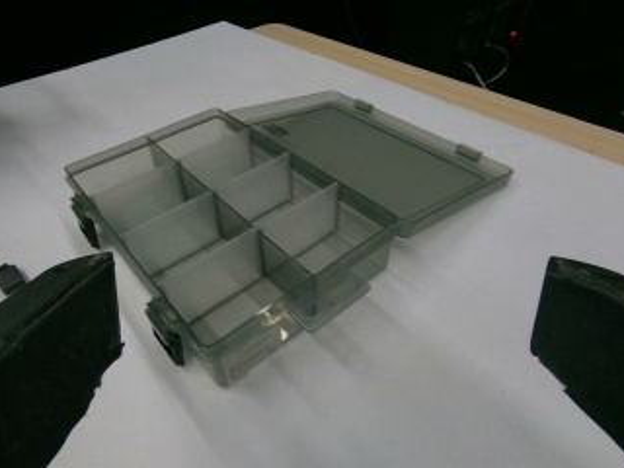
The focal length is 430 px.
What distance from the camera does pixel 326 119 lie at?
40.3 centimetres

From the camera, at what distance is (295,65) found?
0.516 meters

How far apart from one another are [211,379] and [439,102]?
352 mm

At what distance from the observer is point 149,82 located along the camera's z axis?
0.495m

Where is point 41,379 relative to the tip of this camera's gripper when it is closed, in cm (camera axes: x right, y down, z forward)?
(-4.2, 1.6, -5.1)

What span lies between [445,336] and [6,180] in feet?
1.226

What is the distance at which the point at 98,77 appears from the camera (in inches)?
20.18

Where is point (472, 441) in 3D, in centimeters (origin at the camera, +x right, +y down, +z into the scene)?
(7.1, 9.3, 19.4)

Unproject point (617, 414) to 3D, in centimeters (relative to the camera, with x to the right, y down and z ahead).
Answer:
(4.9, 2.9, 7.1)

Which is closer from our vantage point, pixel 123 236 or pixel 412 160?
pixel 123 236

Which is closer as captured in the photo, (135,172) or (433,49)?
(135,172)

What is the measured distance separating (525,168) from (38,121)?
1.545 ft

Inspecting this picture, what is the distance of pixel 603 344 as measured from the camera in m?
0.072

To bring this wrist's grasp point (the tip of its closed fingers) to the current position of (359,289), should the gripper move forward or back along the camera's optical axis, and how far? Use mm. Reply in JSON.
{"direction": "forward", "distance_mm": 102}

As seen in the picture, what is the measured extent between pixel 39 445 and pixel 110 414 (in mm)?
162

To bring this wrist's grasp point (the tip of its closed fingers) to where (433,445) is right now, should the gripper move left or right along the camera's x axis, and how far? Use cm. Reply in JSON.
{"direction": "right", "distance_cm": 5.3}

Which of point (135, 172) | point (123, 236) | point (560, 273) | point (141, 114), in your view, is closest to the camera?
point (560, 273)

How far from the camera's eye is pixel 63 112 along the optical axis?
1.455ft

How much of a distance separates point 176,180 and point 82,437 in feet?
0.566

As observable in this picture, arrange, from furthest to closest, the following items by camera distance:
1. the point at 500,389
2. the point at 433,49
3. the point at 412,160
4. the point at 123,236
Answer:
1. the point at 433,49
2. the point at 412,160
3. the point at 123,236
4. the point at 500,389

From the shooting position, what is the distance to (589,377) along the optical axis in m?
0.075

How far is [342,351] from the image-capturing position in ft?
0.749

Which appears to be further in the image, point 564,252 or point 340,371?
point 564,252

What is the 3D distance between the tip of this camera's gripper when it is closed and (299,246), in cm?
16.3

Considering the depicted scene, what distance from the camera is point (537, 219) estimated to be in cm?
30.1

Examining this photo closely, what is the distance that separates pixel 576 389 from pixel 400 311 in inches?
6.69

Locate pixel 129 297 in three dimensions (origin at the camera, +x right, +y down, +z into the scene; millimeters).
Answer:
(-113, 39, 254)
